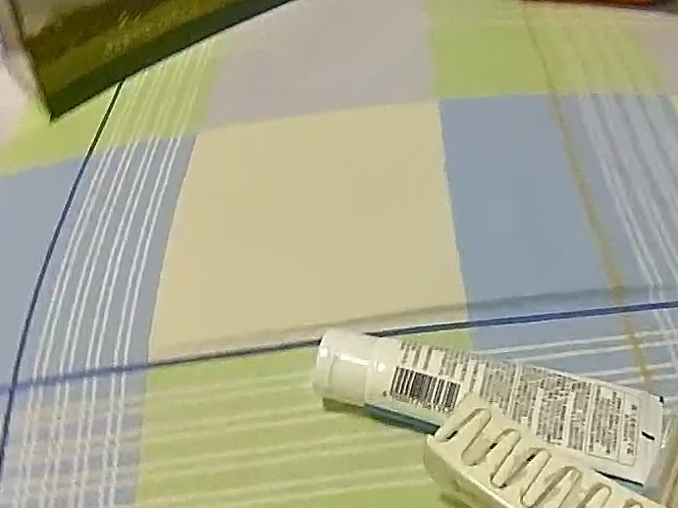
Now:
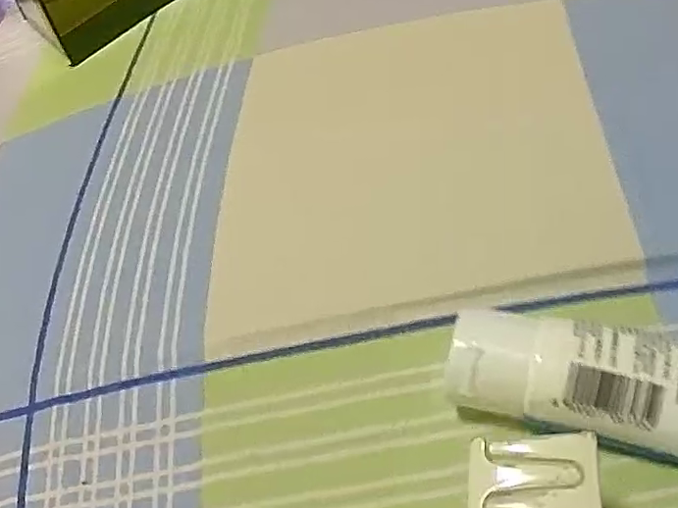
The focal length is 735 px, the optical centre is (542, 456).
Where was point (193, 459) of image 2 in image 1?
[135, 427]
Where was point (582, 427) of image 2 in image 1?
[404, 412]
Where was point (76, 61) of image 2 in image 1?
[56, 116]
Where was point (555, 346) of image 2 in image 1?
[387, 356]
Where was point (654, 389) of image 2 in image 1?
[452, 386]
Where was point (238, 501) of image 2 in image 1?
[166, 456]
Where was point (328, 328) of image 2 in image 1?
[238, 342]
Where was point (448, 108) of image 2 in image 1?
[340, 186]
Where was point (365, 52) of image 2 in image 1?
[283, 136]
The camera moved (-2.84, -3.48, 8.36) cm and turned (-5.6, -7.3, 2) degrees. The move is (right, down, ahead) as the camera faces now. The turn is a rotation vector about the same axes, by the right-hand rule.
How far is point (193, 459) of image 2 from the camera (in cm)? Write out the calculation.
In image 1: (135, 427)
Lens distortion: too large to triangulate
Depth by eye: about 20.1 cm
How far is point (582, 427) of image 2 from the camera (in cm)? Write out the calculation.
In image 1: (404, 412)
Lens distortion: small
Without the rotation = (404, 412) rotated by (5.6, 7.3, -2) degrees = (496, 344)
Parallax in x = 496 - 582 = -86 px
Pixels from centre = 496 - 542 = -46 px
Depth = (focal length * move right - pixels from centre * move ahead) / parallax = (735 * (-2.84) - (-46) * 8.36) / (-86) = (-2087.4 - (-384.56)) / (-86) = -1702.84 / (-86) = 19.8 cm
